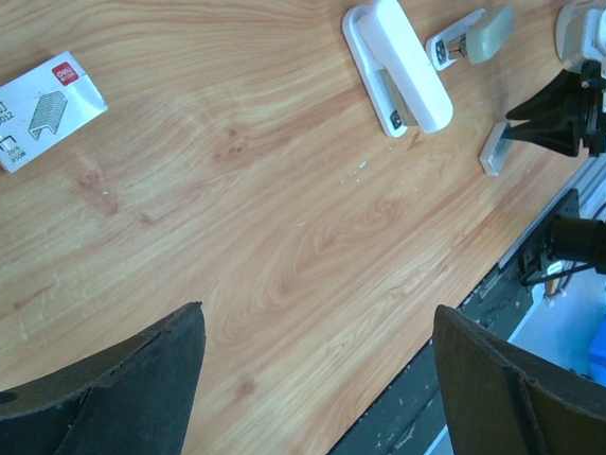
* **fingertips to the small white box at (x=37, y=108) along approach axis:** 9.8cm
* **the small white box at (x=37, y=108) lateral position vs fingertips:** 12.5cm to the left
